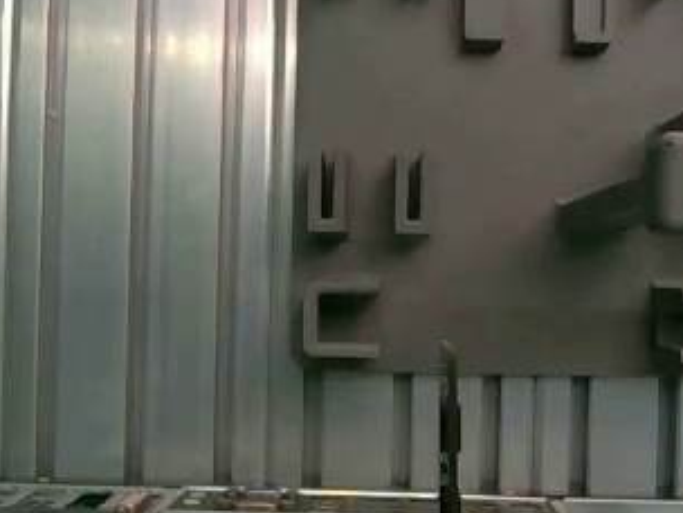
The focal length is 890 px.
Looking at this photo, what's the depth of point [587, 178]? It's 15.2 inches away.
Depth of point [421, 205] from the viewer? 14.5 inches.
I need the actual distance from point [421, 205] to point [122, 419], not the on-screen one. roughly 6.4 inches
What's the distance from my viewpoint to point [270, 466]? Maybe 15.5 inches.
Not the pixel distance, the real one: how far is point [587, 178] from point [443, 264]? It's about 2.9 inches.
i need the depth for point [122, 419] It's about 15.6 inches away.
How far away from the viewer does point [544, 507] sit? Point [544, 507] sits about 14.5 inches away.
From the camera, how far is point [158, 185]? Looks like 15.8 inches.
